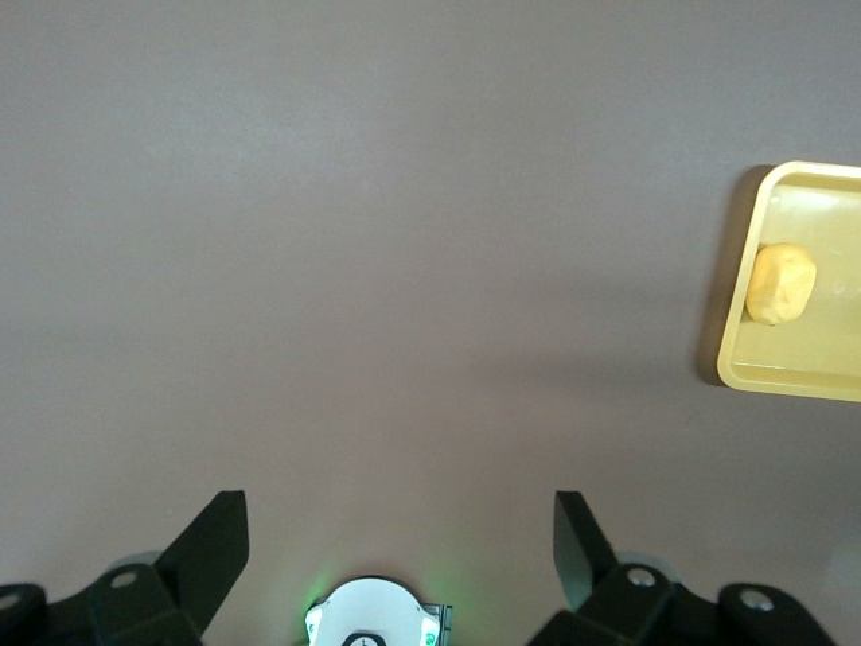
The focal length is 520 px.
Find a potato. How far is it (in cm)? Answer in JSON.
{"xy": [780, 283], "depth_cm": 56.2}
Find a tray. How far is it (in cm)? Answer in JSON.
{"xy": [795, 377], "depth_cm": 62.4}
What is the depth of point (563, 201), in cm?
59.3
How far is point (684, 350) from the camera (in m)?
0.628
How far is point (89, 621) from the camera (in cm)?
9.7
